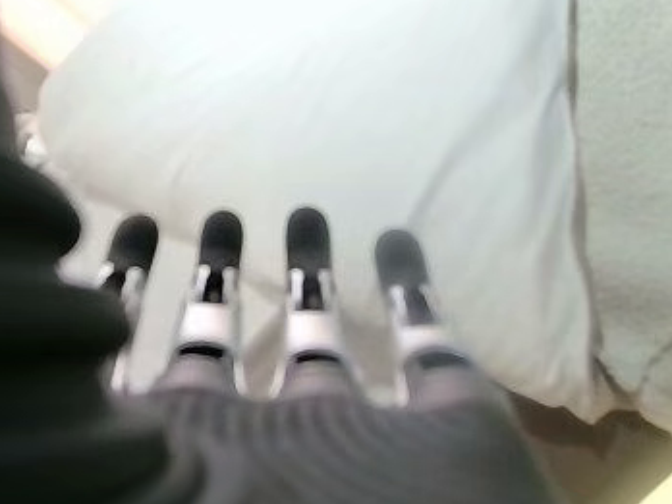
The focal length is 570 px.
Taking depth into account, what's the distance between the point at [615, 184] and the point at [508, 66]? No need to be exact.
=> Approximately 114 millimetres.
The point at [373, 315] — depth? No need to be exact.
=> It's about 469 millimetres away.
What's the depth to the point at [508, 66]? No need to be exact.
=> It's roughly 462 millimetres from the lens.
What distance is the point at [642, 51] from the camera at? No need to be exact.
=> 473 millimetres, roughly.
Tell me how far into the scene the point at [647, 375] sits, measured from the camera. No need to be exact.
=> The camera is 446 millimetres from the point at [647, 375].
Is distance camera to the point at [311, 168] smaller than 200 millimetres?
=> No.
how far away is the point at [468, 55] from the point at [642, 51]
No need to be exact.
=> ~125 millimetres
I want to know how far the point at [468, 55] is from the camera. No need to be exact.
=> About 476 millimetres from the camera.
